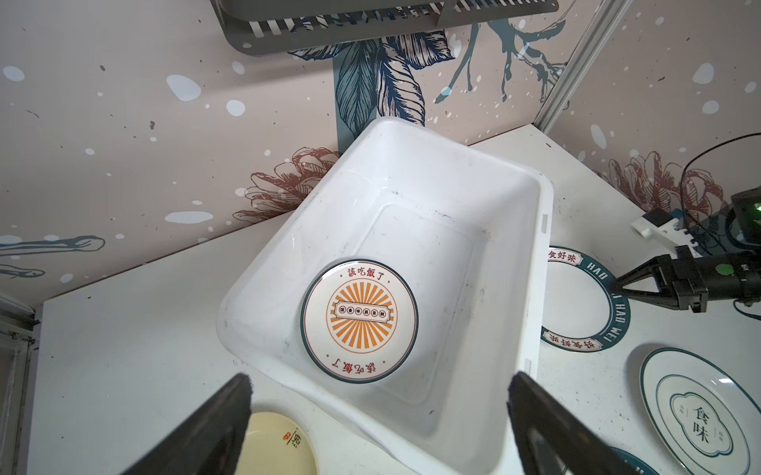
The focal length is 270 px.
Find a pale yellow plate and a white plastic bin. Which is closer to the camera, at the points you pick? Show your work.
Pale yellow plate: pixel (278, 452), depth ~ 32.5 cm
White plastic bin: pixel (418, 203), depth ~ 56.6 cm
Depths: 32.5 < 56.6
Closer to the camera: pale yellow plate
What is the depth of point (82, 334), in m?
0.38
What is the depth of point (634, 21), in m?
0.58
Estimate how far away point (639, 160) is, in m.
0.65
